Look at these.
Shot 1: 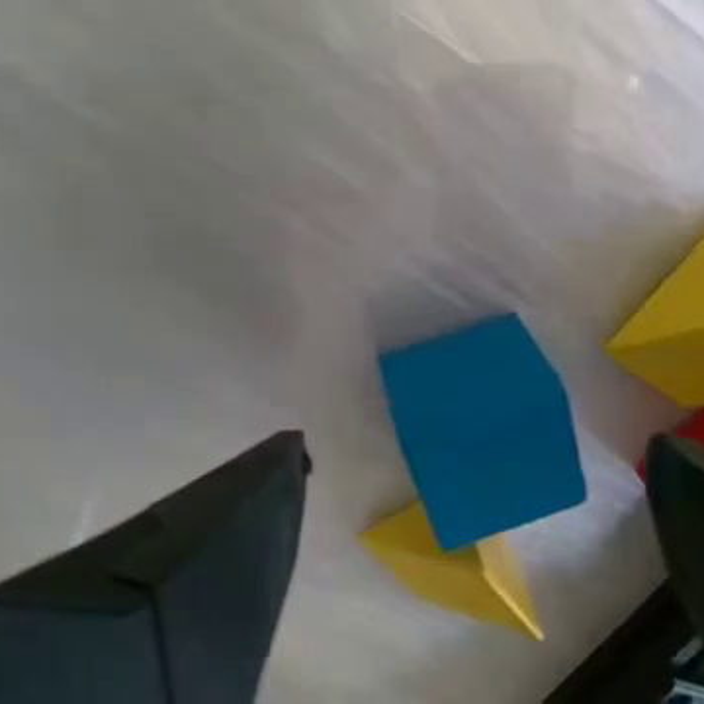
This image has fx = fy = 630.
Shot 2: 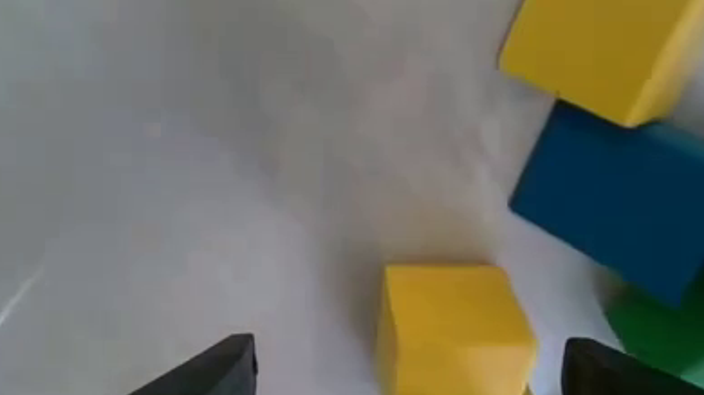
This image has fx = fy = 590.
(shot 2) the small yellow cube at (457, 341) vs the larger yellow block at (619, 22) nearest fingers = small yellow cube
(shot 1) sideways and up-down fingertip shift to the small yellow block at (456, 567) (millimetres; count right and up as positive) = (-3, -39)
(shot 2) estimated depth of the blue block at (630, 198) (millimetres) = 122
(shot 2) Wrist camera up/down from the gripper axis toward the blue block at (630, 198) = up
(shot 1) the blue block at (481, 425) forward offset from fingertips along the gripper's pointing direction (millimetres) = 8
